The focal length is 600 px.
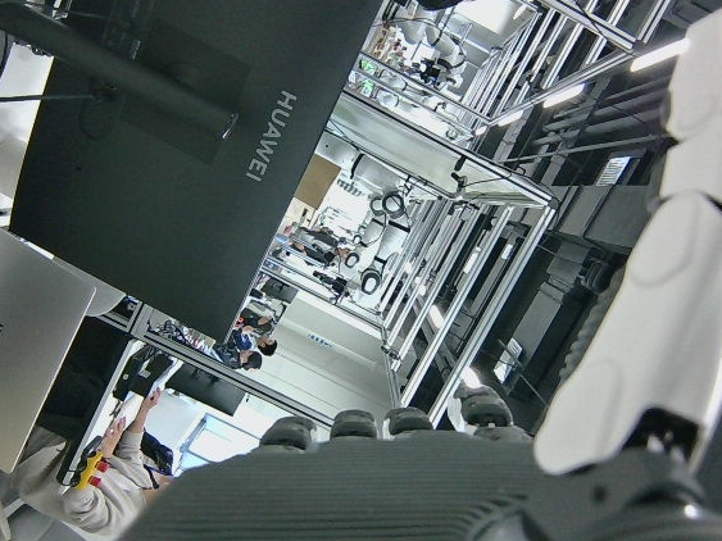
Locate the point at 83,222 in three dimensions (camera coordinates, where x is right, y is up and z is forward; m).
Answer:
(-0.344, 0.060, 0.736)

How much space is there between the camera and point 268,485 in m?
0.100

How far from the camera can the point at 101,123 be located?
2.279 feet

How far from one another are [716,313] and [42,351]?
36.06 inches

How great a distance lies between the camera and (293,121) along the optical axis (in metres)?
0.668

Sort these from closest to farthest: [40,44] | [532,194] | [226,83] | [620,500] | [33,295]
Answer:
[620,500] < [40,44] < [226,83] < [33,295] < [532,194]

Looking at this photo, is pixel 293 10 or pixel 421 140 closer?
pixel 293 10

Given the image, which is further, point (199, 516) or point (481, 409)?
point (481, 409)

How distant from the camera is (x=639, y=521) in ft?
0.262

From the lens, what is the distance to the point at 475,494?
0.098 metres

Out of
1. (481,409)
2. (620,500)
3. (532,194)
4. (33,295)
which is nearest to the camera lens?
(620,500)

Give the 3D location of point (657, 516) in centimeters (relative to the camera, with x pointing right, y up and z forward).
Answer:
(4.0, -3.3, 8.0)

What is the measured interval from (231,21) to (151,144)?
0.549 feet

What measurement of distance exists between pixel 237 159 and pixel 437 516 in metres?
0.632

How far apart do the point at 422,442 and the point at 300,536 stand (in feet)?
0.106

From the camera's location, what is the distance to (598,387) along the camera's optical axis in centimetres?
10.0

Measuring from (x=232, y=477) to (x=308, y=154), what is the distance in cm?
60.4

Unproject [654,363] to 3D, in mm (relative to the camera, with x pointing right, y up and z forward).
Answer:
(47, -15, 94)

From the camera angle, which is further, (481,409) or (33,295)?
(33,295)

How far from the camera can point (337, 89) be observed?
65.7 centimetres

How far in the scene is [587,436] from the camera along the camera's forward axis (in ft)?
0.318

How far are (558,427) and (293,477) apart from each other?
4.7 centimetres

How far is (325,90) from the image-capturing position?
658 mm
